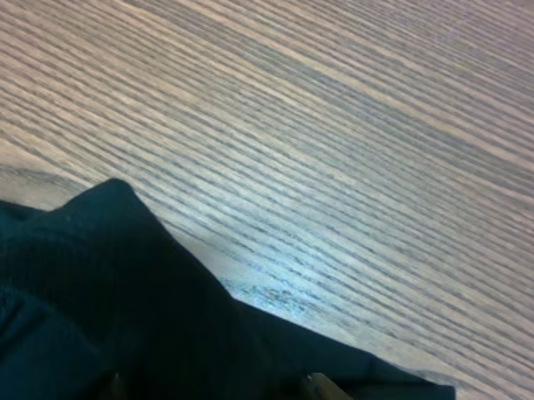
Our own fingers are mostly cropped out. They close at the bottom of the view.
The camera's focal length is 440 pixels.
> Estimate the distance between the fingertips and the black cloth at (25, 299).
Close to 1.8 in.
